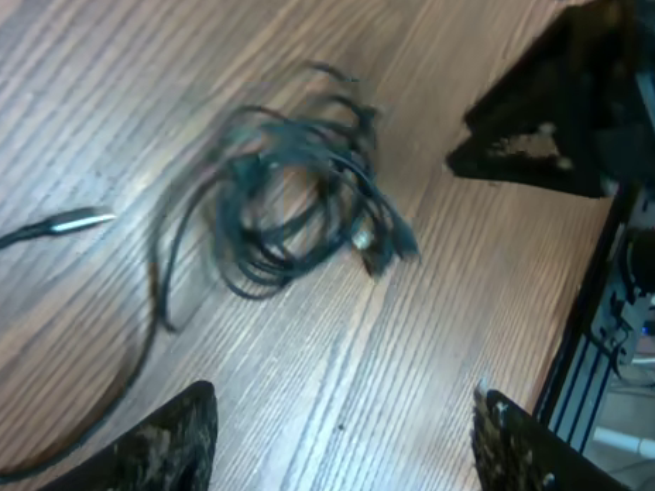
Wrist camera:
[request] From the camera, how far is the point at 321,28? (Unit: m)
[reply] 0.332 m.
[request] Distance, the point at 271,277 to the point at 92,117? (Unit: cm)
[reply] 13.8 cm.
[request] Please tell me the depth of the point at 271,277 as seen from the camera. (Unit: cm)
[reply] 30.2 cm.
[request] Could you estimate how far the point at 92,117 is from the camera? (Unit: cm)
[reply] 26.3 cm.
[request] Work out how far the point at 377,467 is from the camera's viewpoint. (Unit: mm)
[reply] 324 mm.
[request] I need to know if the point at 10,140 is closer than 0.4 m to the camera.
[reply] Yep.
